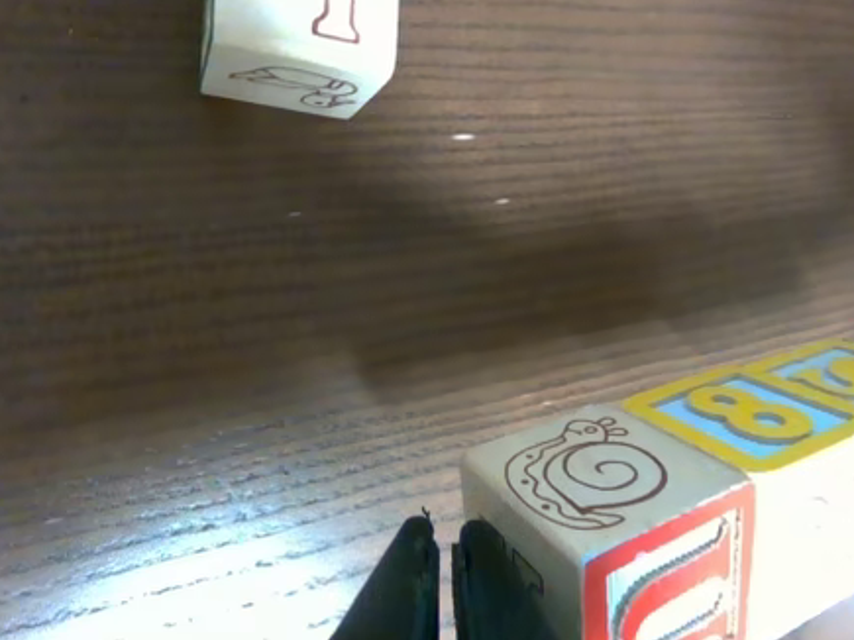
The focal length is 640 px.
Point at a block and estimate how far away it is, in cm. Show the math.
Location: (297, 53)
Endpoints: (204, 36), (394, 47)
Apparent size = √((394 - 204)² + (47 - 36)²) = 190 px
Physical size ≈ 3.2 cm
Depth = focal length · physical size / apparent size = 640 · 3.2 / 190 = 10.8 cm
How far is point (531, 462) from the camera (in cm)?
9.2
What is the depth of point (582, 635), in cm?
7.6
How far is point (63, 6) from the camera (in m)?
0.114
